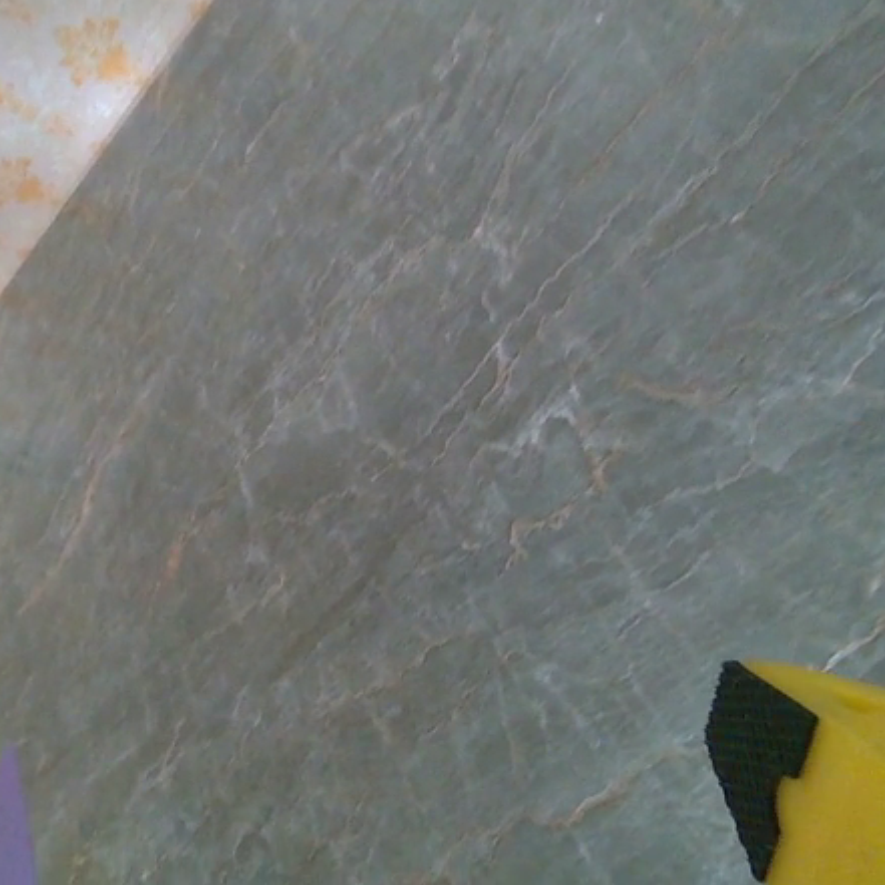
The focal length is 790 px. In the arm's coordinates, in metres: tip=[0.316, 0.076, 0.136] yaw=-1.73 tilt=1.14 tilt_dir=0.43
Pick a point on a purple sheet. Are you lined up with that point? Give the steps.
Purple sheet: at (7, 833)
Going straight down, the gripper lands at: (774, 711)
Error right in the image ≈ -0.419 m
Error up in the image ≈ -0.056 m
Image right, in the arm's axes = (cos(yaw), sin(yaw)) = (cos(-1.73), sin(-1.73)) = (-0.159, -0.987)
Image up, in the arm's axes = (-sin(yaw), cos(yaw)) = (0.987, -0.159)
Move = error right · image right + error up · image up = -0.419 · (-0.159, -0.987) + (-0.056) · (0.987, -0.159) = (0.011, 0.422) m
New position = tip + move = (0.316, 0.076) + (0.011, 0.422) = (0.327, 0.498) m
Length of the move = √(0.011² + 0.422²) = 0.422 m
Lined up (within 0.02 m)? 0.422 ≥ 0.02, so no
